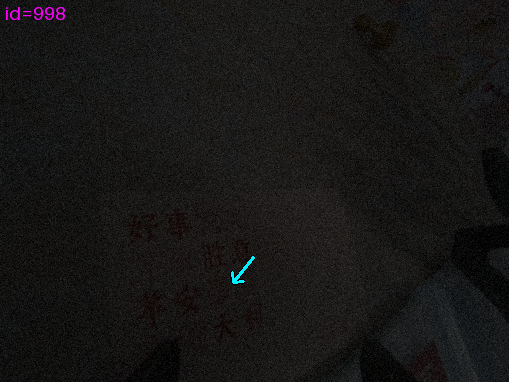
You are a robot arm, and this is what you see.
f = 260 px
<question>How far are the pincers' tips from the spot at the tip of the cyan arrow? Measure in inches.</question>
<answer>about 1.4 inches</answer>
